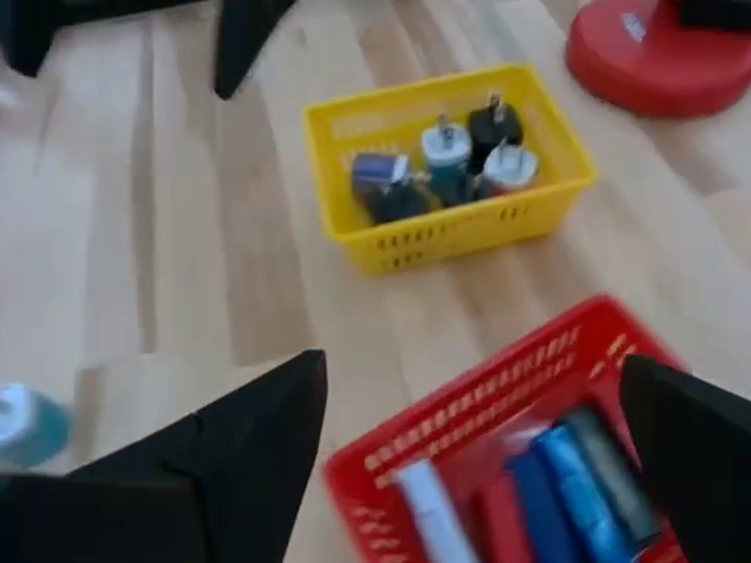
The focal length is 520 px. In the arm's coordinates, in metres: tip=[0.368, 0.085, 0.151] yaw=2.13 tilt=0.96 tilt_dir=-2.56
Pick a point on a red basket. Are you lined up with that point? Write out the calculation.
Red basket: at (470, 425)
Where the gripper would land if lowered straight down: (463, 513)
Offset right in the picture ≈ 0.004 m
Offset up in the picture ≈ 0.037 m
Picture right, in the arm's axes = (cos(yaw), sin(yaw)) = (cos(2.13), sin(2.13)) = (-0.531, 0.848)
Picture up, in the arm's axes = (-sin(yaw), cos(yaw)) = (-0.848, -0.531)
Move = offset right × picture right + offset up × picture up = 0.004 × (-0.531, 0.848) + 0.037 × (-0.848, -0.531) = (-0.033, -0.016) m
Target = tip + move = (0.368, 0.085) + (-0.033, -0.016) = (0.335, 0.069) m
Length of the move = √((-0.033)² + (-0.016)²) = 0.037 m
Lined up (within 0.02 m)? 0.037 ≥ 0.02, so no
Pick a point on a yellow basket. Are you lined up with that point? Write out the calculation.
Yellow basket: at (373, 120)
Where the gripper would land if lowered straight down: (463, 513)
Offset right in the picture ≈ -0.051 m
Offset up in the picture ≈ 0.234 m
Picture right, in the arm's axes = (cos(yaw), sin(yaw)) = (cos(2.13), sin(2.13)) = (-0.531, 0.848)
Picture up, in the arm's axes = (-sin(yaw), cos(yaw)) = (-0.848, -0.531)
Move = offset right × picture right + offset up × picture up = -0.051 × (-0.531, 0.848) + 0.234 × (-0.848, -0.531) = (-0.171, -0.168) m
Target = tip + move = (0.368, 0.085) + (-0.171, -0.168) = (0.197, -0.083) m
Length of the move = √((-0.171)² + (-0.168)²) = 0.240 m
Lined up (within 0.02 m)? 0.240 ≥ 0.02, so no
